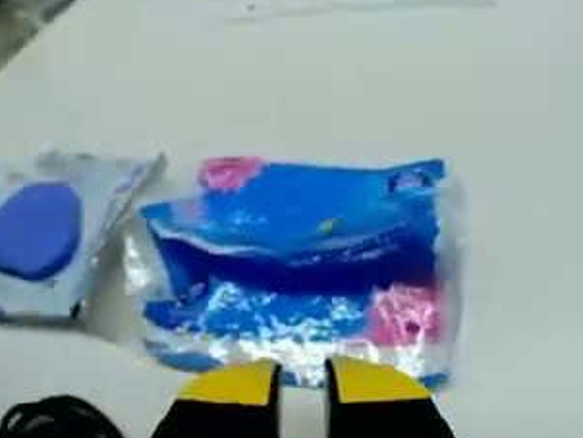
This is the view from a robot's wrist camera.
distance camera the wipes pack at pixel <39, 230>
approx. 22.4 cm

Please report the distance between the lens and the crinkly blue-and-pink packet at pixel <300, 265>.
approx. 15.4 cm

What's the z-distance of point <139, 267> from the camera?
approx. 17.1 cm

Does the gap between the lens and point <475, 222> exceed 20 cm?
no

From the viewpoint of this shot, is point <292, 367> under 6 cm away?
no

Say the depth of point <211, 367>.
approx. 15.8 cm

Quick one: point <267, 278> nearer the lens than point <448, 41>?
yes

